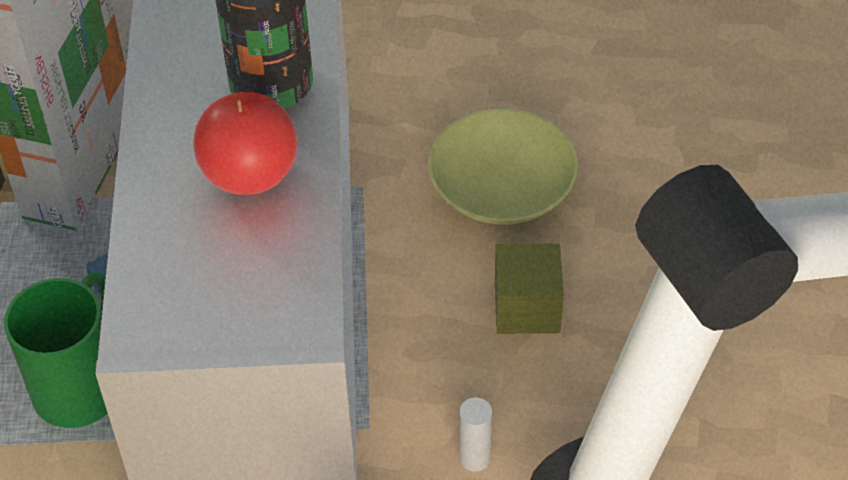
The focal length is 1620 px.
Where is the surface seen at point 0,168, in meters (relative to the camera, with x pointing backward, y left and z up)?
(-2.398, 0.628, 0.106)

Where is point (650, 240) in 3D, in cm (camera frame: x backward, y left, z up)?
(-102.4, -14.4, 0.0)

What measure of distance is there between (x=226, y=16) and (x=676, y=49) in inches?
23.33

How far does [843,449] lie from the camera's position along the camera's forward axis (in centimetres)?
136.9

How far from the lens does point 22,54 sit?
134.7 centimetres

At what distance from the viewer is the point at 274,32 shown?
124.8 centimetres

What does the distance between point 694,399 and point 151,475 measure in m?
0.470

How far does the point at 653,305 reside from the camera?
105.1 centimetres

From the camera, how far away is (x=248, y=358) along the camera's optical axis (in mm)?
1169

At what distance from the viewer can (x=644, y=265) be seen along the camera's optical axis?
1.495m

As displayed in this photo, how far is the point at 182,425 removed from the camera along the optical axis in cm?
122.1

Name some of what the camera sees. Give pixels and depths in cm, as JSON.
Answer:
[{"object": "bowl", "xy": [502, 166], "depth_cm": 156.8}, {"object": "cylinder", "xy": [475, 434], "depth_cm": 131.5}]

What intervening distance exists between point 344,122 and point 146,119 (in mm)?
315

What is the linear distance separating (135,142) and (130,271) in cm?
13.2

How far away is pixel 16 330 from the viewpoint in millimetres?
1357

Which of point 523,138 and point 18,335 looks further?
point 523,138

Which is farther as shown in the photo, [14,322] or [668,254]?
[14,322]

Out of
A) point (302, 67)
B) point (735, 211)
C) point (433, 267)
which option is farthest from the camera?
point (433, 267)
